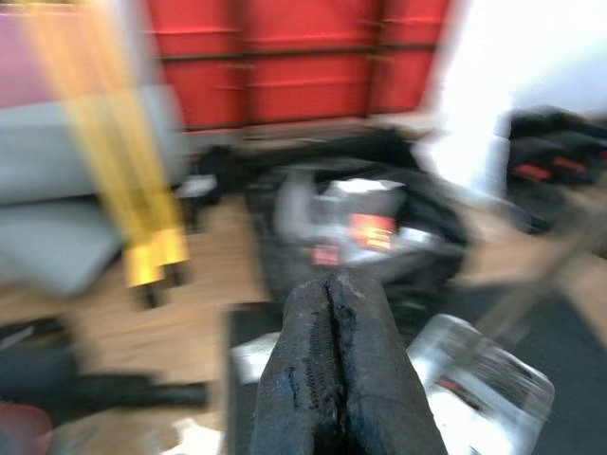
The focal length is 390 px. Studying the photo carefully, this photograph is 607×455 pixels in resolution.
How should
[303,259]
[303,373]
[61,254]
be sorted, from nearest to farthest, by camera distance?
[303,373]
[303,259]
[61,254]

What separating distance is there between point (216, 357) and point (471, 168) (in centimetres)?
88.9

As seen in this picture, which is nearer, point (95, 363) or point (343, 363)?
point (343, 363)

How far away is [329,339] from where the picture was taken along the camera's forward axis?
73mm

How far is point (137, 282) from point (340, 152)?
22.77 inches

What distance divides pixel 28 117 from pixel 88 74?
0.188m

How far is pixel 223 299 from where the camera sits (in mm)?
942

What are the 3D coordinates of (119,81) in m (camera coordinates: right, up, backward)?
(-0.371, 0.286, -0.744)

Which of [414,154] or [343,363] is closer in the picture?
[343,363]

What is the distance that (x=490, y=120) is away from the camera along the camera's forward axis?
3.635ft

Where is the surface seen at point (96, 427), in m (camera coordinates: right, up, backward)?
(-0.426, -0.404, -0.761)

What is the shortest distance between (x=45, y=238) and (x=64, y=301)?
0.175 meters

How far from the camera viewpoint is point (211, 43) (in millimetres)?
932

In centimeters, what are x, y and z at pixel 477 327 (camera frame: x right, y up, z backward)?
(40.0, -23.9, -89.7)

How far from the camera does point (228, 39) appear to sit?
93.2 centimetres

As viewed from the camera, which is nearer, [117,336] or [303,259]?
[303,259]

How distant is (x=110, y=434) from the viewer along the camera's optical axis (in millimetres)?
751

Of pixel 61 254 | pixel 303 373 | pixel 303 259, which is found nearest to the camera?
pixel 303 373

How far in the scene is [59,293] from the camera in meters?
0.873

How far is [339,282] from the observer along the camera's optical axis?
87 mm

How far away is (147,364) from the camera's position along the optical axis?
2.726 feet

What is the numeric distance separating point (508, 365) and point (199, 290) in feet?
2.344

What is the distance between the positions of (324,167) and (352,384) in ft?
2.779
